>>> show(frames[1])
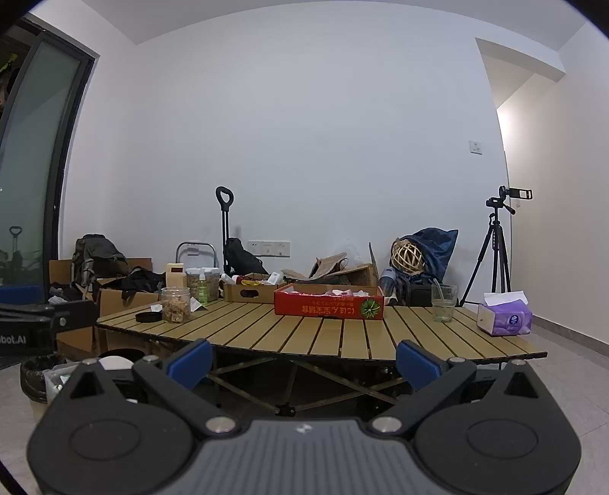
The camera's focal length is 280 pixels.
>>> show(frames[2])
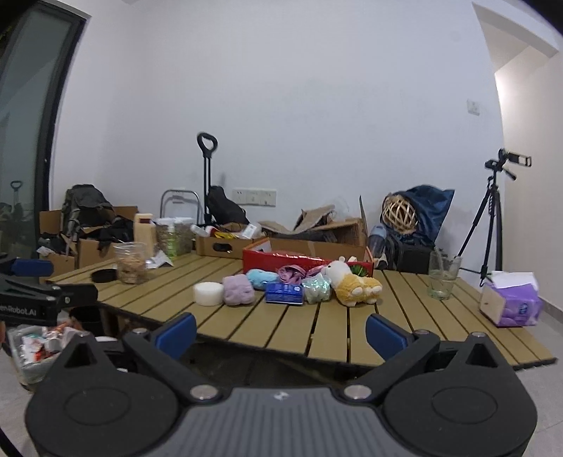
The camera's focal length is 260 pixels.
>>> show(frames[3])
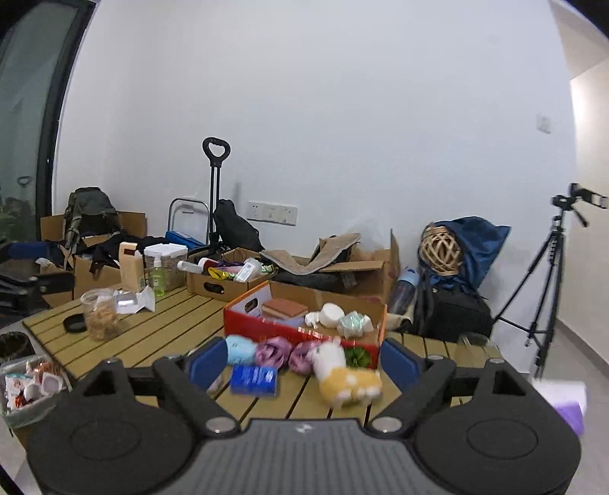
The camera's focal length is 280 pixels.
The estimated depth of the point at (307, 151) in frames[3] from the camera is 1.2m.
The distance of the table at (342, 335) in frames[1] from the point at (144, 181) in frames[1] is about 1.8m.
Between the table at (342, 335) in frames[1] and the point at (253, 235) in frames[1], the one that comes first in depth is the table at (342, 335) in frames[1].
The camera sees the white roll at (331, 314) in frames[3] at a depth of 0.7m.
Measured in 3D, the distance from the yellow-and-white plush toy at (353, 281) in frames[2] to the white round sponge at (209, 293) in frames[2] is 0.3m.
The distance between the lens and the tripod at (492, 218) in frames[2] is 0.9m.
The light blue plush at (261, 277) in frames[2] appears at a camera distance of 0.6m.
